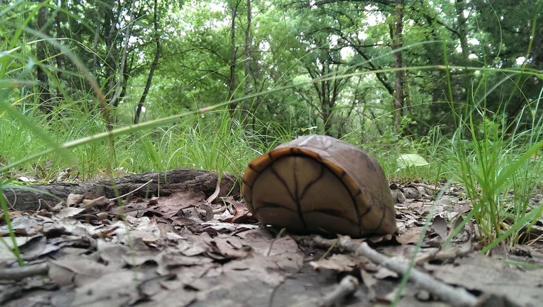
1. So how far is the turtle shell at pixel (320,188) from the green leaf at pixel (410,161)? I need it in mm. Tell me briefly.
Approximately 443 mm.
